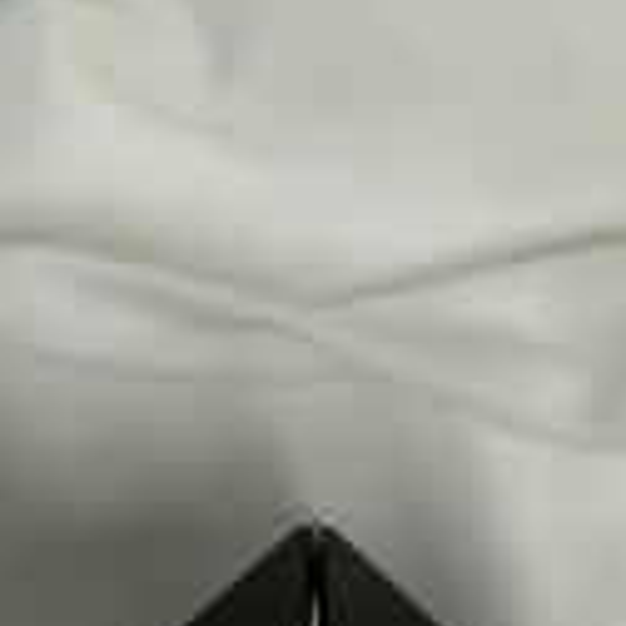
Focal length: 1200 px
the surface at [196, 320] distance from the surface at [265, 2]	6.2 cm
the surface at [399, 221] z-depth	24.1 cm
the surface at [265, 449] depth from viewpoint	21.9 cm
camera-to-surface at [196, 320] distance	21.2 cm
3D dist the surface at [399, 221] to the surface at [355, 355]	2.9 cm
